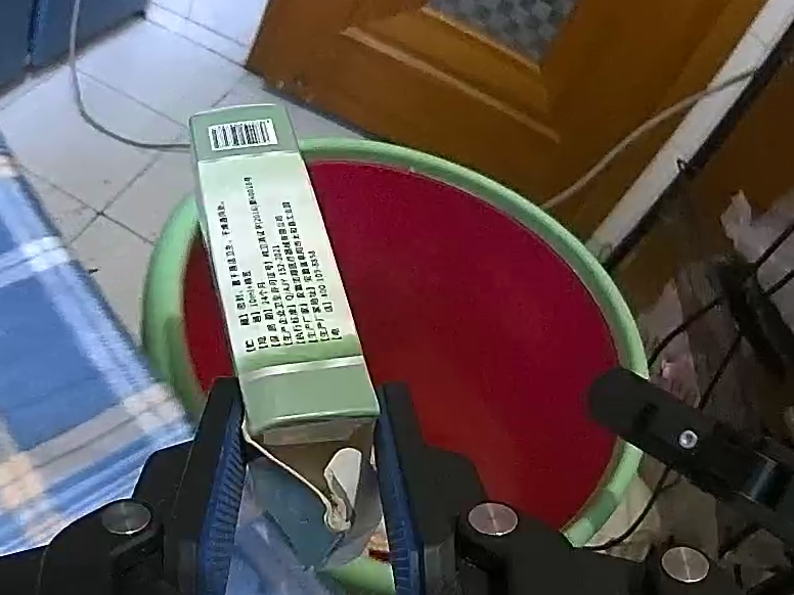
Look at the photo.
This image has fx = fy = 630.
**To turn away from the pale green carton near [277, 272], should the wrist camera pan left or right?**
right

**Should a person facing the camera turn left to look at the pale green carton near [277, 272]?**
no

